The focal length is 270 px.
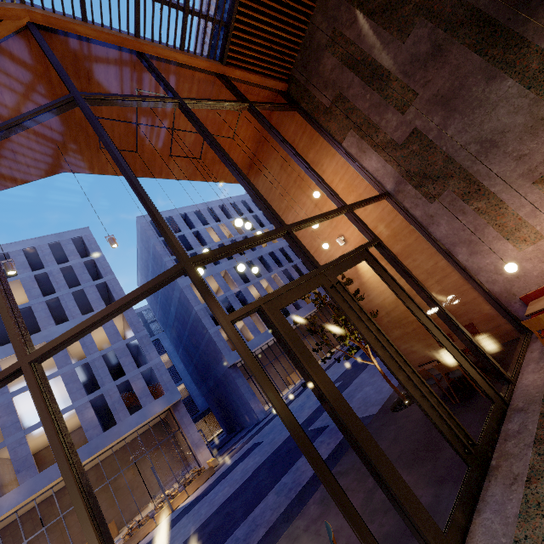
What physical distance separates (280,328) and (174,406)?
82.6 feet

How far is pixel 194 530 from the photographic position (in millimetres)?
11086

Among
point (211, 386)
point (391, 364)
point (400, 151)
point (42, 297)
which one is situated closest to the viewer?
point (391, 364)

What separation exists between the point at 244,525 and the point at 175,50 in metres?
13.6

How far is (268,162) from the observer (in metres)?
10.3

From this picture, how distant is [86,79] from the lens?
272 inches

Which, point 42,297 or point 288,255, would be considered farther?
point 288,255

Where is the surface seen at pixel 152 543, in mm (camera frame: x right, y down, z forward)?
(-5986, 13612, 13633)

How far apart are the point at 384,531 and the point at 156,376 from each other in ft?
79.6

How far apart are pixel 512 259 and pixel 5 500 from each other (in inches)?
1143

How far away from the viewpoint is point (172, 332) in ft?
128

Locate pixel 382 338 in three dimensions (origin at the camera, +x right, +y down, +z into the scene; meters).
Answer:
(1.78, 1.07, 4.38)

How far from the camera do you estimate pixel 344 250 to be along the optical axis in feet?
29.8

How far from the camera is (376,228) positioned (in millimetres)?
7996

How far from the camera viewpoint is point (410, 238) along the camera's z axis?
7.40 m

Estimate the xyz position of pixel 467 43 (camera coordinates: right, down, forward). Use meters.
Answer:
(3.82, -4.47, 5.33)

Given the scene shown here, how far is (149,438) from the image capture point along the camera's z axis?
28.0 m

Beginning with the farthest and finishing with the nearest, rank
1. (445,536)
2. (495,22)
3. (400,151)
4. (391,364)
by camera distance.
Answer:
(400,151), (495,22), (391,364), (445,536)

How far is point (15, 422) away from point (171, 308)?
18.0 metres

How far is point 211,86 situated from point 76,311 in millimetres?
24979

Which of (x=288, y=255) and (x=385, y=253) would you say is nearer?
(x=385, y=253)

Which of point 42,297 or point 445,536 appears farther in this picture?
point 42,297

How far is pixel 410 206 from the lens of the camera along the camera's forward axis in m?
7.10
